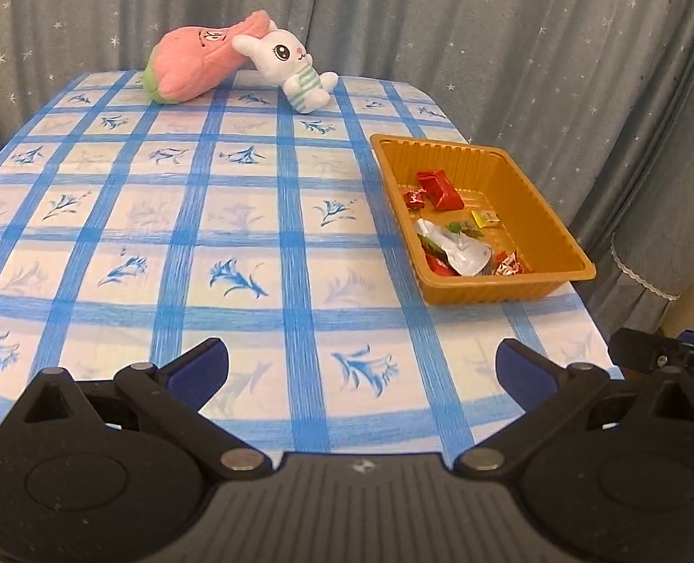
Seen from the camera, the spot at pixel x=617, y=80 lies at a depth of 35.8 inches.
The spot at pixel x=171, y=218 has a depth from the camera of 17.4 inches.
The straight-line distance between the spot at pixel x=638, y=89 and the spot at pixel x=105, y=369 is 54.2 inches.
Of the spot at pixel x=105, y=369 and the spot at pixel x=468, y=179, the camera is closer to the spot at pixel x=105, y=369.
Comparing the spot at pixel x=555, y=476 and the spot at pixel x=638, y=89, the smaller distance from the camera belongs to the spot at pixel x=555, y=476.
From the lens, the spot at pixel x=134, y=218 is about 17.0 inches away.
